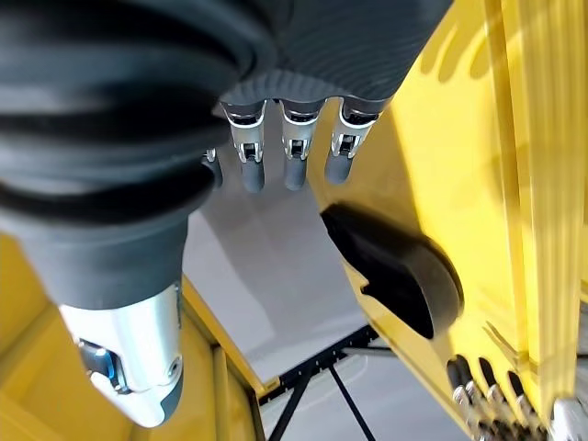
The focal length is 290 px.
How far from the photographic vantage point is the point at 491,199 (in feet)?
0.749

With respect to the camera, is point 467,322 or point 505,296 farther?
point 467,322

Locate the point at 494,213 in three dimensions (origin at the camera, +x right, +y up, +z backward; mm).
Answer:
(171, 17, -232)

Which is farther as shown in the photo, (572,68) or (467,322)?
(467,322)

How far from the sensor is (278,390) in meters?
0.776

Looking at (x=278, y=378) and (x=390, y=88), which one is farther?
(x=278, y=378)

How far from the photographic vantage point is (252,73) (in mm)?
66

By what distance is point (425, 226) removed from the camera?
13.11 inches

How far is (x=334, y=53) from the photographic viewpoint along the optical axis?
72 mm

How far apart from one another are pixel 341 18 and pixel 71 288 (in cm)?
8.0

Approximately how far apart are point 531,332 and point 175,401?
31.4cm

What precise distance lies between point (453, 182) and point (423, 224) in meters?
0.085

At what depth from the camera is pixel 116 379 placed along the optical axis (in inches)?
2.76

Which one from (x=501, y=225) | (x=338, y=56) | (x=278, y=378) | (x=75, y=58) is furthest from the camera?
(x=278, y=378)

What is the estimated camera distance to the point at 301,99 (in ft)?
0.300

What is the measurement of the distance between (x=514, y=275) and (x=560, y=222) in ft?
0.175

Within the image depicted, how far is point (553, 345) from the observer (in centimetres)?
26.6

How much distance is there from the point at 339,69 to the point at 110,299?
7.9cm

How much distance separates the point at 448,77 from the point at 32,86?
0.252m

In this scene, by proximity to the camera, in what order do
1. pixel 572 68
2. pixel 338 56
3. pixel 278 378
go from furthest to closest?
pixel 278 378, pixel 572 68, pixel 338 56

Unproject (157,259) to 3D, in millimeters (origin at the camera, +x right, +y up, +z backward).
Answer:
(-26, -5, -61)

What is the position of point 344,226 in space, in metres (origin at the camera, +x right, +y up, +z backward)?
(0.107, 0.014, -0.483)

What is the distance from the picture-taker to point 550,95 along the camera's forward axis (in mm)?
174
